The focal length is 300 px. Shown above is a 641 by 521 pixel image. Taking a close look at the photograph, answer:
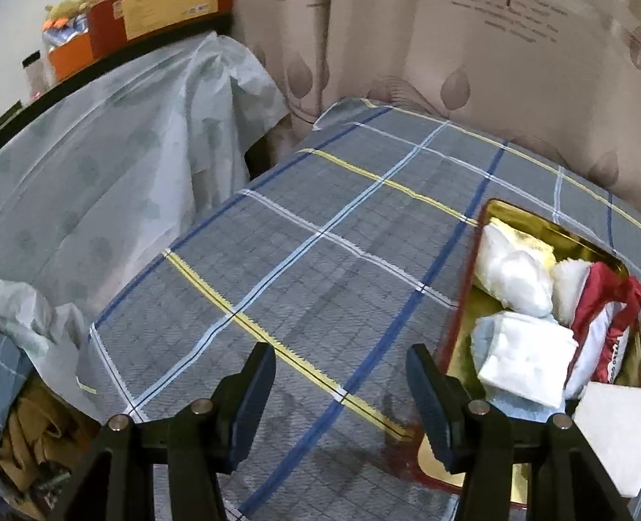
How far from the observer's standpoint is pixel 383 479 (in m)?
0.139

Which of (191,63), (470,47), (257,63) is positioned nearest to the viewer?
(470,47)

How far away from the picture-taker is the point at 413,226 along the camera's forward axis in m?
0.277

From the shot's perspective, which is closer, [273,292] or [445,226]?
[273,292]

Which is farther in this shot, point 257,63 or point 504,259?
point 257,63

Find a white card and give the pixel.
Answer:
[620, 433]

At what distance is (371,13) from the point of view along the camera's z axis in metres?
0.351

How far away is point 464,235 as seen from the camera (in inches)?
10.56

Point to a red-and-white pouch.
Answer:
(606, 321)

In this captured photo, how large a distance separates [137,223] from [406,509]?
0.702 meters

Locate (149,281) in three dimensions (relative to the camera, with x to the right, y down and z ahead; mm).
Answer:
(-159, 18, 242)

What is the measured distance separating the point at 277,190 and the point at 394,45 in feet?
1.161

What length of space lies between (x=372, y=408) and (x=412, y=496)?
2.57 inches

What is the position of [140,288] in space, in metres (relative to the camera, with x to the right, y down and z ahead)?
(-0.167, 0.025, 0.237)

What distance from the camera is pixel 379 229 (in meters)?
0.275

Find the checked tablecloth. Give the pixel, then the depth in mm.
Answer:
[325, 273], 243 mm

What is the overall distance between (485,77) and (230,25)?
0.606 metres

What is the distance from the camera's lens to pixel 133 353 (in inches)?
7.71

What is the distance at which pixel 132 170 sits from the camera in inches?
21.16

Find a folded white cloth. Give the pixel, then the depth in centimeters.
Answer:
(523, 358), 13.9 centimeters

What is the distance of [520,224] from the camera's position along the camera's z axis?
22.9 cm
